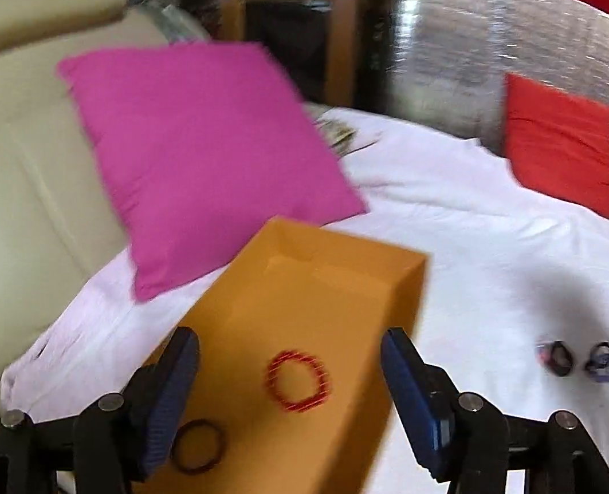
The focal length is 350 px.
Pixel (285,466): more than 5in from the lens or not? Write 1 for yes and 0 for no.

1

Depth reading at the red cushion near (561,141)? A rough figure will do. Answer in a sentence.

The red cushion near (561,141) lies at roughly 30in from the camera.

Which of the pink cushion near (202,147) and the silver foil panel near (487,40) is at the front, depth-wise? Answer in a sentence.

Comparing the pink cushion near (202,147) and the silver foil panel near (487,40), the smaller distance from the camera belongs to the pink cushion.

I want to know how far the silver foil panel near (487,40) is from pixel (285,466). A rough figure will do. Answer in a sentence.

A string stretched from the silver foil panel near (487,40) to pixel (285,466) would measure 45in.

Pick the nearer of the white sheet near (517,262) and pixel (581,330). Answer in a sentence.

Checking the white sheet near (517,262) against pixel (581,330), the one with less depth is pixel (581,330).

Distance from camera to the orange box near (345,285): does it exceed 10in? Write 1 for yes and 0 for no.

1

